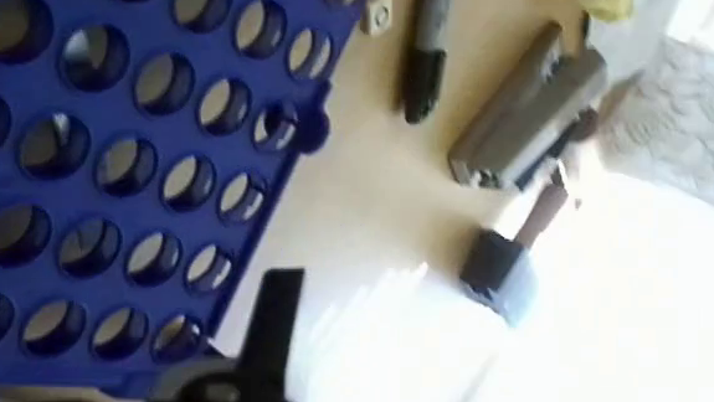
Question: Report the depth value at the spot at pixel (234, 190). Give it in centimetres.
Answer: That's 40.4 cm.

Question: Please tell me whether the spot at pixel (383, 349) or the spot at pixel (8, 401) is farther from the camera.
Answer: The spot at pixel (383, 349) is the more distant one.

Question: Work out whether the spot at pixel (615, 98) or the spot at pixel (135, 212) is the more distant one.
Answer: The spot at pixel (615, 98), it's more distant.

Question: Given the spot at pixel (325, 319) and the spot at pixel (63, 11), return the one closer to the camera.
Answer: The spot at pixel (63, 11), I think.

